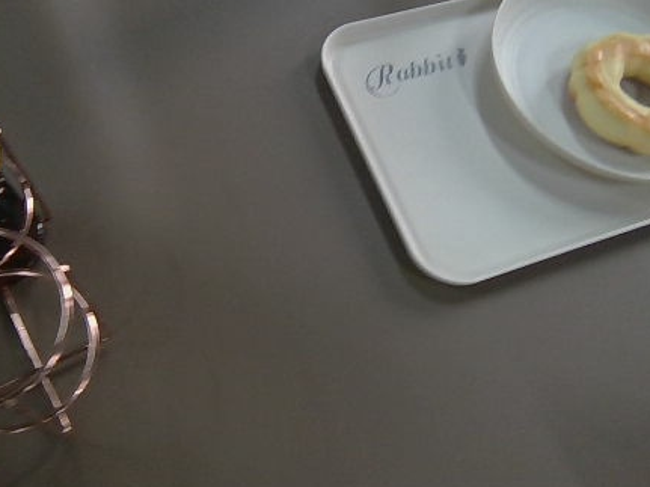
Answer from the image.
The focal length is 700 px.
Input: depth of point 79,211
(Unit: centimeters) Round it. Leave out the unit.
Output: 47
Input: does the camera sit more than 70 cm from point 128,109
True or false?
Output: false
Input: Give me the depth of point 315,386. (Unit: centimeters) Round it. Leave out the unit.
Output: 43
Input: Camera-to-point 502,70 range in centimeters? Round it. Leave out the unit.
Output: 55
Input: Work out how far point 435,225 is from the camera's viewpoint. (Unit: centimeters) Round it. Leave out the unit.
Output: 49
